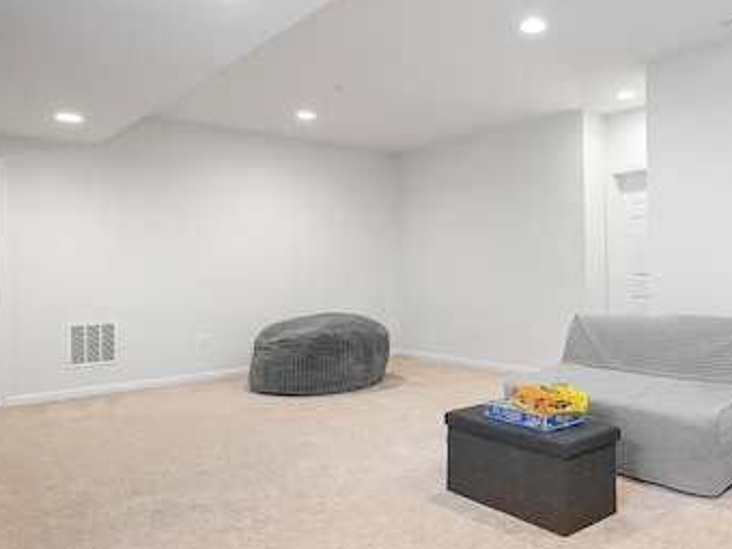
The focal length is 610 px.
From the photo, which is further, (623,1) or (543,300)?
(543,300)

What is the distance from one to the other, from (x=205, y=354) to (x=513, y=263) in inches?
125

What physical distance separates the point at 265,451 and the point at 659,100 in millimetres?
3444

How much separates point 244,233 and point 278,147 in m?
1.00

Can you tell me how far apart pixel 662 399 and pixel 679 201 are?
157cm

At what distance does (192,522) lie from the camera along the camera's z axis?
9.48ft

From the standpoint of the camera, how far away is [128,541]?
9.01ft

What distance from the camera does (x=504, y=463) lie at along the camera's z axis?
263cm

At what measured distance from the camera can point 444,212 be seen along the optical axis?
6.89 m

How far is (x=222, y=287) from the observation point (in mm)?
6591

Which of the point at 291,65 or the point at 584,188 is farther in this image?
the point at 584,188

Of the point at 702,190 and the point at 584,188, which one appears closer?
the point at 702,190

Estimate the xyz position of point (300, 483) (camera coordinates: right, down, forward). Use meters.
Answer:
(-0.30, 1.06, 3.27)

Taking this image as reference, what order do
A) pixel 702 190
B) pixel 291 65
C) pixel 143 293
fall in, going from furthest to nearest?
pixel 143 293, pixel 291 65, pixel 702 190

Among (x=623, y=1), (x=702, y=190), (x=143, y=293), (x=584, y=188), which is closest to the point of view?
(x=623, y=1)

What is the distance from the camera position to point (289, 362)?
17.9 feet

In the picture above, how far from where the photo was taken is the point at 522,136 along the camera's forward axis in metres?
5.91

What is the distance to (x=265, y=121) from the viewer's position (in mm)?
6204

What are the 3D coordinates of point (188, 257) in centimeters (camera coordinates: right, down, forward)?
(-164, -17, 643)

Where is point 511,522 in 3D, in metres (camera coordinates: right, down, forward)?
(0.63, 1.06, 2.56)

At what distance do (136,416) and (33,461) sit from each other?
104 centimetres

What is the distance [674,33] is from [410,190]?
167 inches

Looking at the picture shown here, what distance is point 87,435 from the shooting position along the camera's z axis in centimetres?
455
